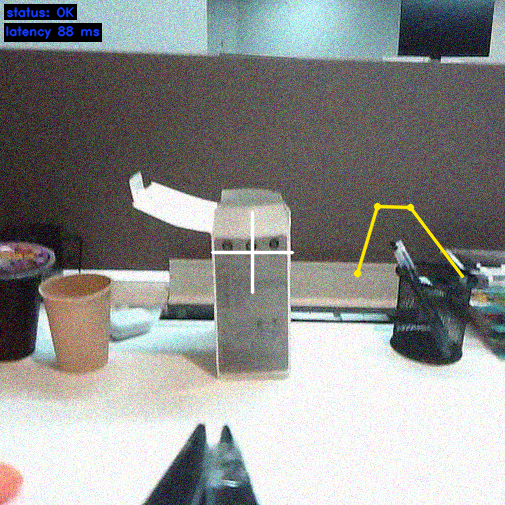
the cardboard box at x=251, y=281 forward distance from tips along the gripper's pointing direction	35.0 centimeters
